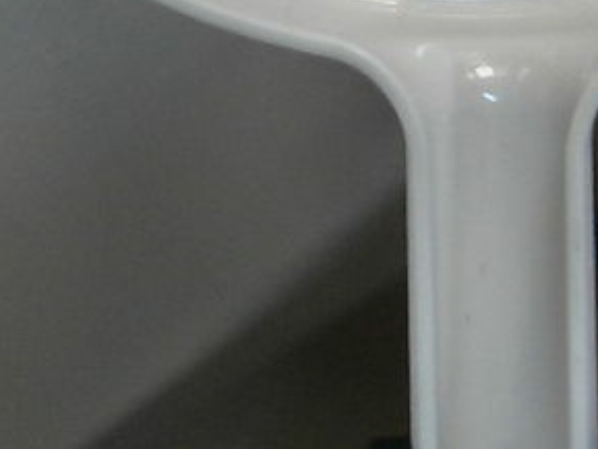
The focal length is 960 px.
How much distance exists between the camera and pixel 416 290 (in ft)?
0.490

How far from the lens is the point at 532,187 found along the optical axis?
0.146 m

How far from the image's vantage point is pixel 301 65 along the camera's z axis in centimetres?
24.0

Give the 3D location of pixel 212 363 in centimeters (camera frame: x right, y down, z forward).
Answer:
(-2.3, 3.7, 26.6)

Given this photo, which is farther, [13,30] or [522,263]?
[13,30]

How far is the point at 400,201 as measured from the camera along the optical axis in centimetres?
24.1

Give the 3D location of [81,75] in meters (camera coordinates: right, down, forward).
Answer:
(-0.056, -0.039, 0.256)

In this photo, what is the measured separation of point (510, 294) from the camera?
0.146 meters

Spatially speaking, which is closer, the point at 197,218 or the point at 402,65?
the point at 402,65

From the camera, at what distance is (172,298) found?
26.5cm

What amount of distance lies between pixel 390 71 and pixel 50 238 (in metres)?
0.148

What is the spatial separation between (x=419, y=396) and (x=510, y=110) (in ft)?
0.152

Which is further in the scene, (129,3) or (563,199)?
(129,3)

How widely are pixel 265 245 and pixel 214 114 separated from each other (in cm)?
3.6

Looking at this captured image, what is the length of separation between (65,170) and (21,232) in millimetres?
22

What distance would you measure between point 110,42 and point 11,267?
0.069 metres

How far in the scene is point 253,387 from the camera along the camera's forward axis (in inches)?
10.41

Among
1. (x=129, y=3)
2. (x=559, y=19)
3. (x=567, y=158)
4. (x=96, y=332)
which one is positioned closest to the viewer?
(x=567, y=158)

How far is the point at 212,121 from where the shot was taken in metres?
0.250

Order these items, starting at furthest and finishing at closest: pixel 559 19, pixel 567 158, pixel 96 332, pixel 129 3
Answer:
pixel 96 332 > pixel 129 3 > pixel 559 19 > pixel 567 158

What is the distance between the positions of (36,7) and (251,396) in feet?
0.380

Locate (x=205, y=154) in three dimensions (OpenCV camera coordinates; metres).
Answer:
(-0.024, -0.018, 0.252)

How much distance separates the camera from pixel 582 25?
15.9 cm
